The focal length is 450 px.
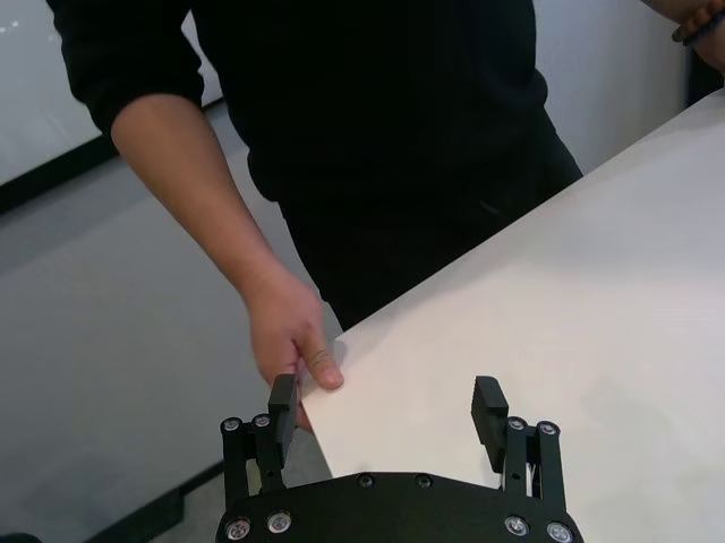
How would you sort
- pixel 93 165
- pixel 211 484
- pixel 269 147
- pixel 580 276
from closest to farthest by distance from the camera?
1. pixel 580 276
2. pixel 269 147
3. pixel 93 165
4. pixel 211 484

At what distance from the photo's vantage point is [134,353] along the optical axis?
1.252m

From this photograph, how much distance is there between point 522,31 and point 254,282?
0.348 m

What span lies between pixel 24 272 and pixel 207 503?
865 mm

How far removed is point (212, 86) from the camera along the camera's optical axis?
1.069 m

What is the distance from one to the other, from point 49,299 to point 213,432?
63.3 centimetres

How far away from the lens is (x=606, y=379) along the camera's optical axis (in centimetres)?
25.7

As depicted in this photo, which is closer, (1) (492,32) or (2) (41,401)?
(1) (492,32)

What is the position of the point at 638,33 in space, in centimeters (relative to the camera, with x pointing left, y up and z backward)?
(-89.7, 77.6, -140.5)

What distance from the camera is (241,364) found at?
4.522ft

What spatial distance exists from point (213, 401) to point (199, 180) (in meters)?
1.162

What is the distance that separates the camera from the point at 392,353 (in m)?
0.367

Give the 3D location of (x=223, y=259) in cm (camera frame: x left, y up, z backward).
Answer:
(11.2, 1.4, -37.1)

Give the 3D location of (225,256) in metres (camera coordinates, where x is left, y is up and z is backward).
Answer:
(0.109, 0.017, -0.370)

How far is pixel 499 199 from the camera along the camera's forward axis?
49.4cm

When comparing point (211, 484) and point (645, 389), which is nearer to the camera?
point (645, 389)

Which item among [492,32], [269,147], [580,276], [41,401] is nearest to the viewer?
[580,276]

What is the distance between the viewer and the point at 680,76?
1.513 metres

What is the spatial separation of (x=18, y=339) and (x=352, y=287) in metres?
1.064

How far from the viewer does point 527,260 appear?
393 mm

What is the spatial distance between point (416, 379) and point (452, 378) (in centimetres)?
2.8

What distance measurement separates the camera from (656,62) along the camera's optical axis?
4.809 ft

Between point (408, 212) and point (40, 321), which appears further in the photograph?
point (40, 321)
